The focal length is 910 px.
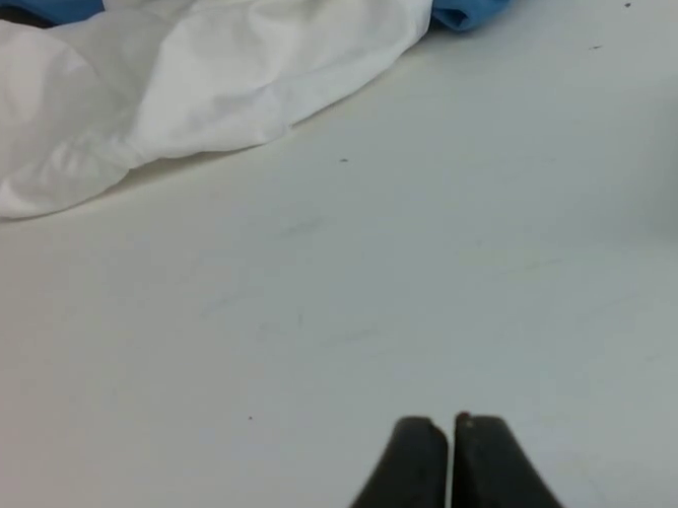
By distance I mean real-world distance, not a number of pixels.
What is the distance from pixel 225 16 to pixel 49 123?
10.6 centimetres

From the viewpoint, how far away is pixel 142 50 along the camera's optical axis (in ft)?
1.59

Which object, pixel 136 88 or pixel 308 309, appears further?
pixel 136 88

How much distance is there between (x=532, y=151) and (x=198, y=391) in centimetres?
17.5

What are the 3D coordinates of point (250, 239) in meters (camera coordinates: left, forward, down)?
(0.037, 0.389, -0.006)

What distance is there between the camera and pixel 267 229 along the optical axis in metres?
0.39

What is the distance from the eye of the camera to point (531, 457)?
270 millimetres

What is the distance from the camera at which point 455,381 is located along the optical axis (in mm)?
301

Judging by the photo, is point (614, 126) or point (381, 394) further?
point (614, 126)

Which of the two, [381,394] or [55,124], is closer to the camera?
[381,394]

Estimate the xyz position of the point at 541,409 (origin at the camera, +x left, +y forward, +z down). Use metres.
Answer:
(-0.064, 0.284, 0.049)

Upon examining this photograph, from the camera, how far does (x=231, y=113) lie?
0.45 m

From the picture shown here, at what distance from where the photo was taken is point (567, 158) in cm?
38.3

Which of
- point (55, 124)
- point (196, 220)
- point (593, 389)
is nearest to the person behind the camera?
point (593, 389)

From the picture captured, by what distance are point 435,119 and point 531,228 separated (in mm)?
99

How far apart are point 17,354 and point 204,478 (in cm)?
11.0

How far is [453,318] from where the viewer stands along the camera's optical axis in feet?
1.06

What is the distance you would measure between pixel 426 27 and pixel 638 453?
0.963ft

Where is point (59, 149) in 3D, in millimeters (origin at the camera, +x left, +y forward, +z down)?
(126, 434, -48)

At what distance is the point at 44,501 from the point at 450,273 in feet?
0.52

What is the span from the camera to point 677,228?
0.33 m

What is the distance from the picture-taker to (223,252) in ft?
1.26

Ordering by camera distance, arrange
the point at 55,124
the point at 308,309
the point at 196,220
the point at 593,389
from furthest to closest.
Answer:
the point at 55,124 → the point at 196,220 → the point at 308,309 → the point at 593,389
